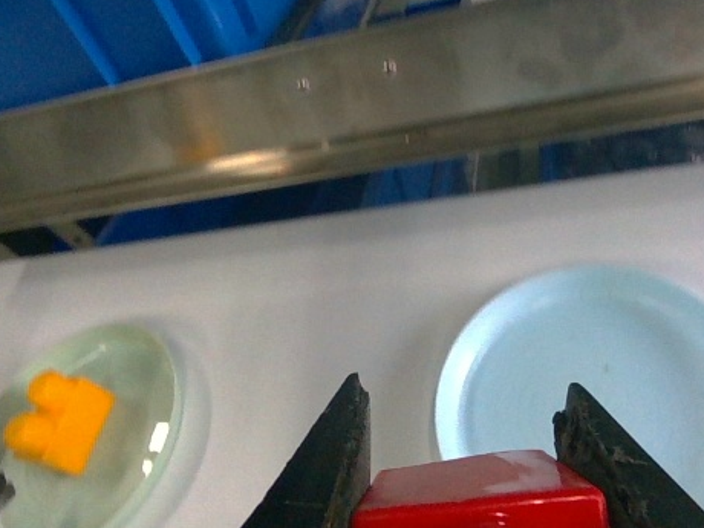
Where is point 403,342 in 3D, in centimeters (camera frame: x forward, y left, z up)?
(42.9, -3.6, -5.5)

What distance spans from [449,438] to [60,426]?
0.912 feet

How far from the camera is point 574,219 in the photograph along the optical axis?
17.08 inches

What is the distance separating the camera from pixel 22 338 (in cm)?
59.2

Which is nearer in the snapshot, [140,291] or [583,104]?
[583,104]

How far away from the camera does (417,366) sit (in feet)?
1.357

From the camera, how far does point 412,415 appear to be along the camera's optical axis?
0.395m

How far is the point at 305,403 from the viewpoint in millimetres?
430

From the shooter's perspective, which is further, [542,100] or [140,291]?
[140,291]

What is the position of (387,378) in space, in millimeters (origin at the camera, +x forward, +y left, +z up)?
(417, -25, -78)

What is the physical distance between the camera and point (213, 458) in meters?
0.433

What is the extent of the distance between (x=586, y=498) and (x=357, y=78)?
1.069 feet

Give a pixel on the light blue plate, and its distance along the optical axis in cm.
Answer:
[642,369], 34.9 cm

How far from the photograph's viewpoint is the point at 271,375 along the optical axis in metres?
0.455

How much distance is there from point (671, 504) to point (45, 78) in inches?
17.89

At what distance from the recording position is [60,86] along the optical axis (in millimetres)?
425

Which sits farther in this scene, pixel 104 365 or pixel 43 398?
pixel 104 365
